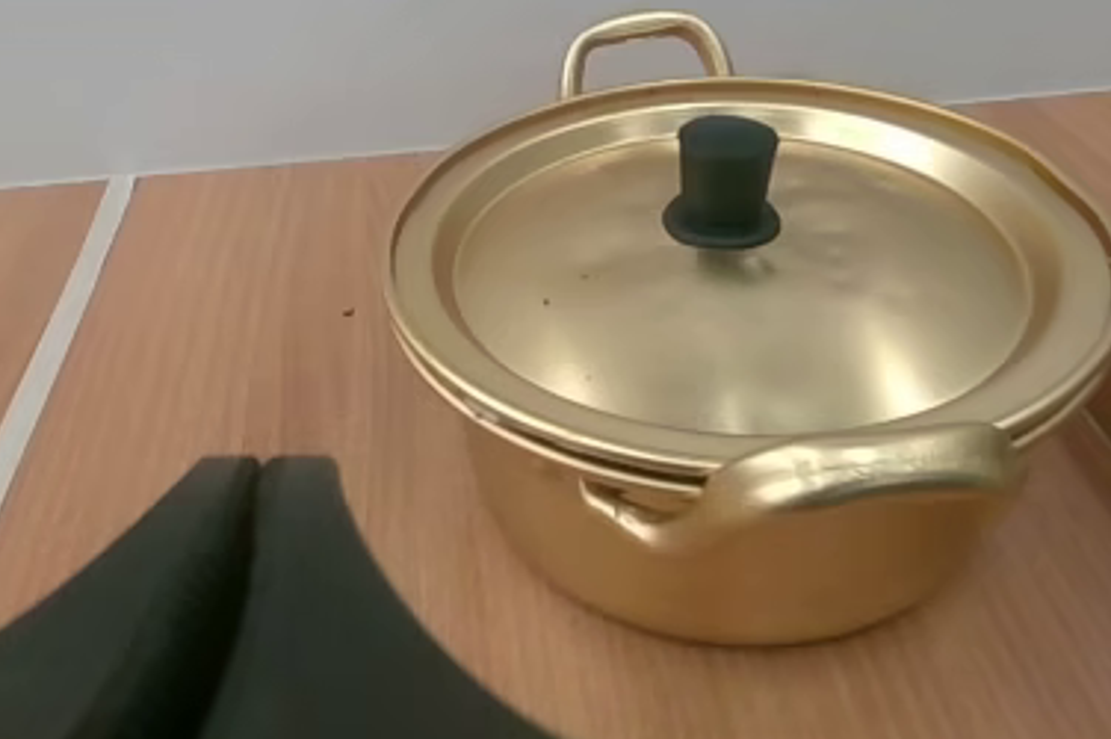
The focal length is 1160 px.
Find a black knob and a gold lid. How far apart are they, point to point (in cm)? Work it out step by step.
Black knob: pixel (725, 214), depth ~ 26.8 cm
Gold lid: pixel (941, 282), depth ~ 25.5 cm
Gap in the image plane ~ 4.7 cm
Depth gap = 26.8 - 25.5 = 1.3 cm
Distance = sqrt(gap in the image plane**2 + depth gap**2) = sqrt(4.7**2 + 1.3**2) = 4.9 cm
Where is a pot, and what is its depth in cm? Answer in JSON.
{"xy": [757, 332], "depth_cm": 24.4}
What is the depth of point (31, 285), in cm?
43.7
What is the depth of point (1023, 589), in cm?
26.8
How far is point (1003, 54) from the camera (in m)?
0.468
